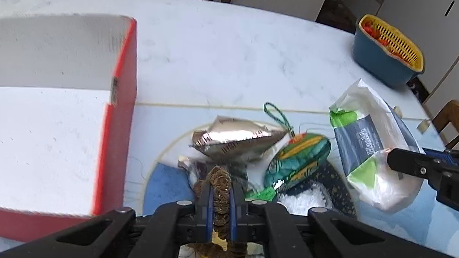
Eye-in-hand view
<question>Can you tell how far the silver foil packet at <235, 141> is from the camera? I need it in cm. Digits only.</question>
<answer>26</answer>
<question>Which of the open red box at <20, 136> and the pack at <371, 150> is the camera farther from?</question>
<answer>open red box</answer>
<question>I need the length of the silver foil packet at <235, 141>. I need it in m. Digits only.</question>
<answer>0.08</answer>
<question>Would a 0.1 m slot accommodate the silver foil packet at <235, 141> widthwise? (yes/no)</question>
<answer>yes</answer>
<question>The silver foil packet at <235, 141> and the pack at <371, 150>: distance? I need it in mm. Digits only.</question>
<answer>126</answer>
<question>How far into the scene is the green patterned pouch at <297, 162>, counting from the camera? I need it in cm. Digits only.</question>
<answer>27</answer>
